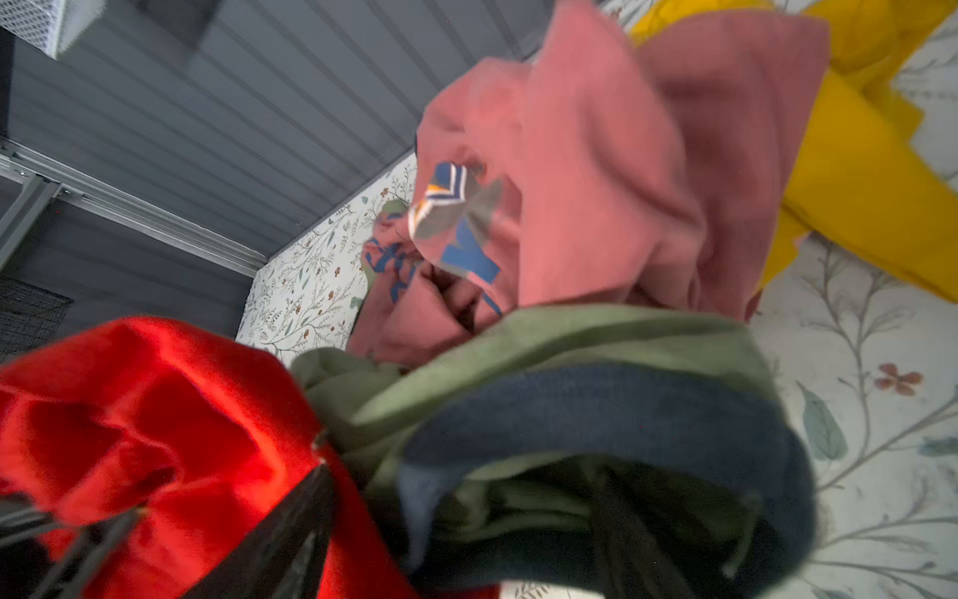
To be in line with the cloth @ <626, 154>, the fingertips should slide 4.4 centimeters to the right.
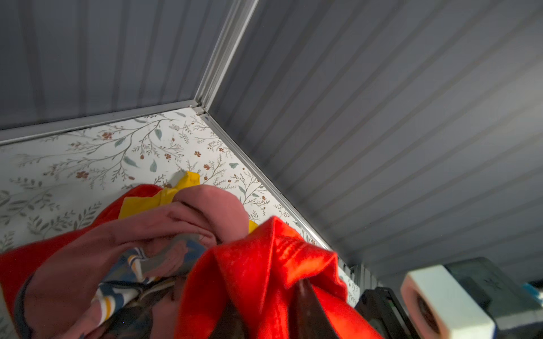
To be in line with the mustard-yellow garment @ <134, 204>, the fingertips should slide 18.8 centimeters to the left.
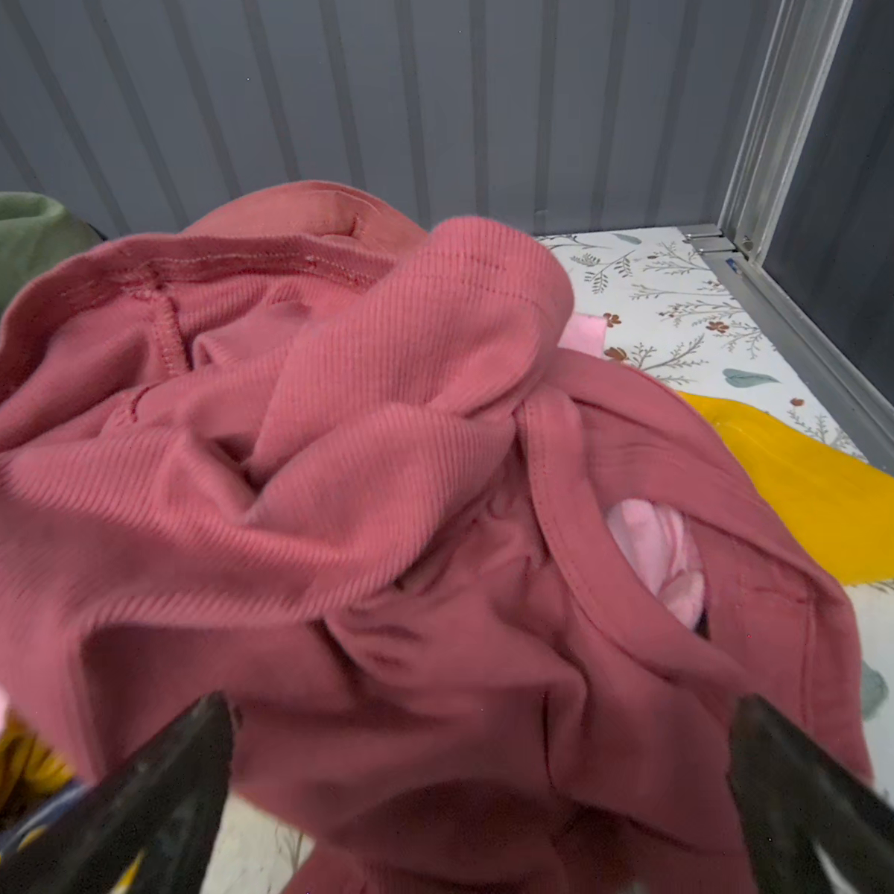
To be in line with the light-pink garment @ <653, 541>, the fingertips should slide 6.5 centimeters to the right.
